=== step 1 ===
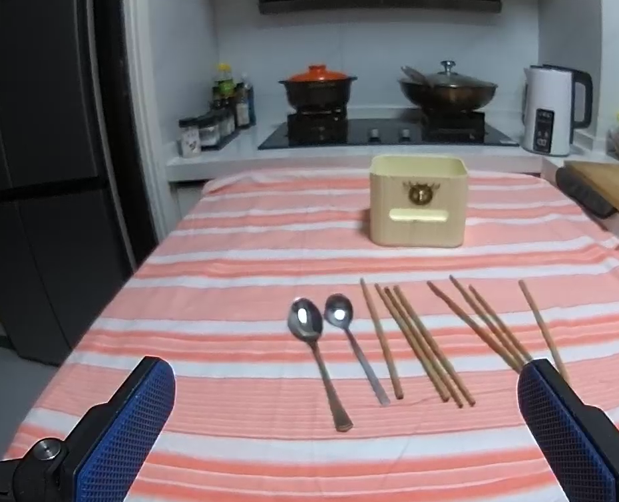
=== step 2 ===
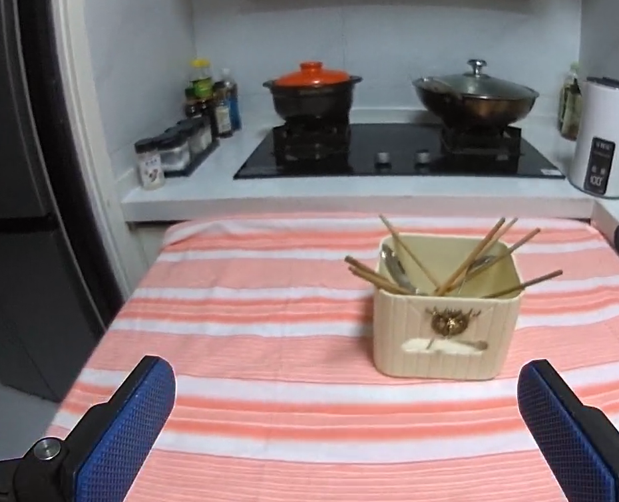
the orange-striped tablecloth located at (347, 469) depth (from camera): 14 inches.
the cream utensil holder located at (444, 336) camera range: 16 inches.
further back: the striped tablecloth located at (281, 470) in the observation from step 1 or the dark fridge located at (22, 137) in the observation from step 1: The dark fridge.
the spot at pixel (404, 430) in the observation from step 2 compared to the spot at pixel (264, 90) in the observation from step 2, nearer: The spot at pixel (404, 430) in the observation from step 2.
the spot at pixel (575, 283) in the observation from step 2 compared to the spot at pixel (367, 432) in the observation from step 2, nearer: The spot at pixel (367, 432) in the observation from step 2.
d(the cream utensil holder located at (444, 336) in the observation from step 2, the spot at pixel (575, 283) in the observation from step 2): 13 inches.
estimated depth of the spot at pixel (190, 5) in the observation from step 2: 43 inches.
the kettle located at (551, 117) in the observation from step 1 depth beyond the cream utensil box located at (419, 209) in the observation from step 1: 10 inches.
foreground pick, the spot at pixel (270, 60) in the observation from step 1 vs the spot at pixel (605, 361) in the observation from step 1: The spot at pixel (605, 361) in the observation from step 1.
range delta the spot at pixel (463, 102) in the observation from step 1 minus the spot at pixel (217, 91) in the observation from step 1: -11 inches.
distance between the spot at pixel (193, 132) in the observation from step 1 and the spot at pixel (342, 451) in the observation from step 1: 39 inches.
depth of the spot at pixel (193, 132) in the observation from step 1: 43 inches.
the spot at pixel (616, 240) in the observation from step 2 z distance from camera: 24 inches.
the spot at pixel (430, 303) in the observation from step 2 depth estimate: 16 inches.
